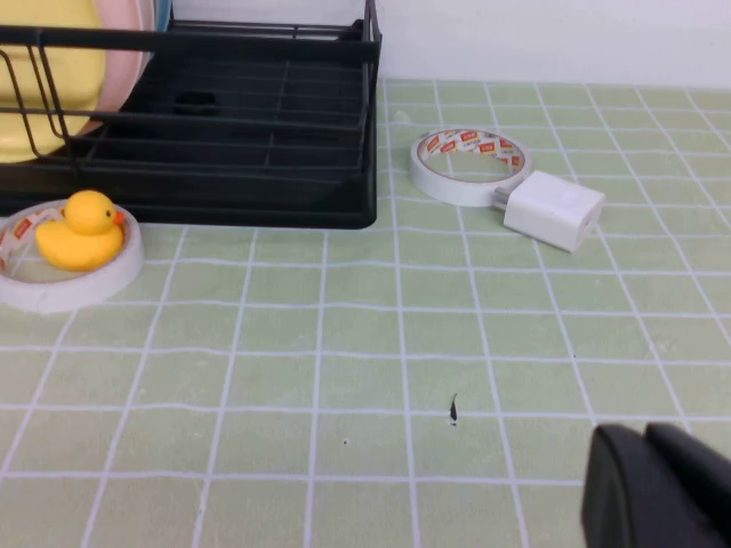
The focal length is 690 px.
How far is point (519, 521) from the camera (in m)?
0.330
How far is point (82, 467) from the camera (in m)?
0.337
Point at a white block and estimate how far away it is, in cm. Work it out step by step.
Location: (554, 210)
Edge pixels: (511, 193), (593, 225)
Span in pixels = sqrt((593 - 511)^2 + (225 - 193)^2) = 88 px
True span: about 6.3 cm
Distance = focal length * true span / span in pixels = 690 * 6.3 / 88 = 49.4 cm
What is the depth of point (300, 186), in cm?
47.9
